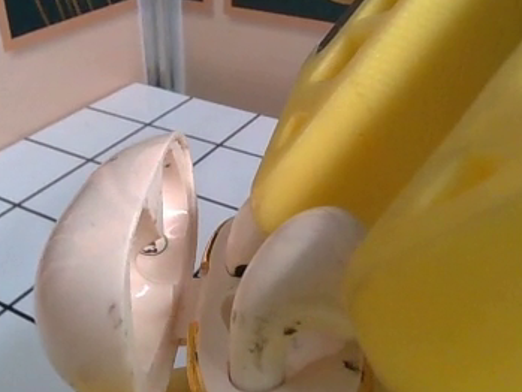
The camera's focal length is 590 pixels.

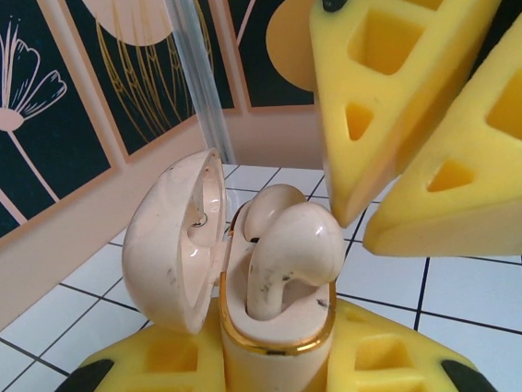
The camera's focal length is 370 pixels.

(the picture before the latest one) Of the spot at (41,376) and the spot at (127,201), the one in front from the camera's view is the spot at (127,201).
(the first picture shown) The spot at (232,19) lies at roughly 76.7 cm from the camera.
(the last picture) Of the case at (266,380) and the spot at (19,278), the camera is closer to the case at (266,380).
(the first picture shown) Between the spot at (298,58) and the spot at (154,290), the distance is 69.8 cm.
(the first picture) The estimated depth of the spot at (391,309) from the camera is 4.6 cm.
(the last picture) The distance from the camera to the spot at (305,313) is 6.4 cm.
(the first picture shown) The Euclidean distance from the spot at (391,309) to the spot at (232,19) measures 76.1 cm.
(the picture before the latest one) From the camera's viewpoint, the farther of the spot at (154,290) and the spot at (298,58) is the spot at (298,58).
